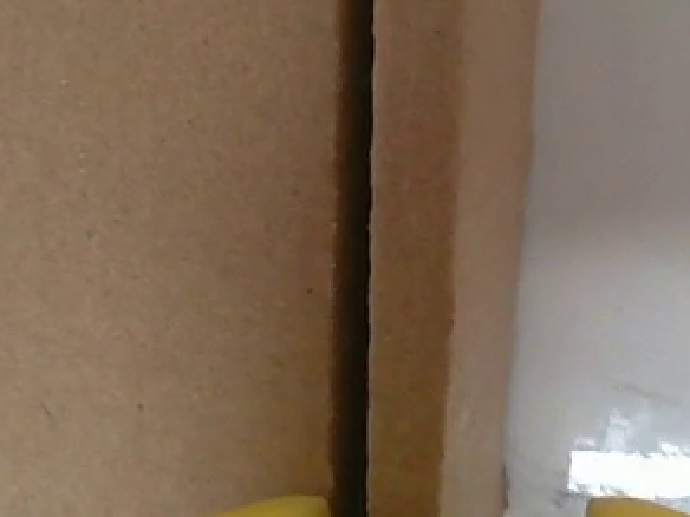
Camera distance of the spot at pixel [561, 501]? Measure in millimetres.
139 mm.

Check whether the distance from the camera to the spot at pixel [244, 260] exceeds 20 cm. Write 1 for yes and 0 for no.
0

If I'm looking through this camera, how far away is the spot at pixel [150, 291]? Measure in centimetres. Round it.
10 cm.

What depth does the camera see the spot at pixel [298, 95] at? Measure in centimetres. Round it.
9 cm.

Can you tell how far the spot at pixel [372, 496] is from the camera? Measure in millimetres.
94 mm.

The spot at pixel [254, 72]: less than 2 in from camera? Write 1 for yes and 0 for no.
0

